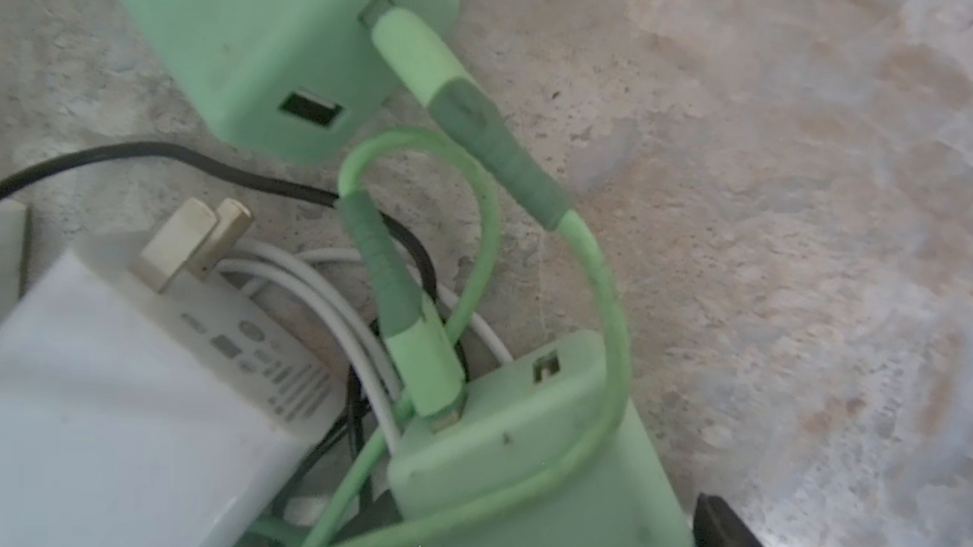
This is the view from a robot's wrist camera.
Query: Find the left/right offset of the white charger located at (74, 430) relative to the tips of the gripper. Use cm. Leave out the unit. Use signs: + is right.
Result: -7.6
Query: Vertically, in the tool's frame, how far is it from the tool tip's line to the white charger located at (74, 430)? Use cm. Leave out the unit. Positive means up.
Result: +2.4
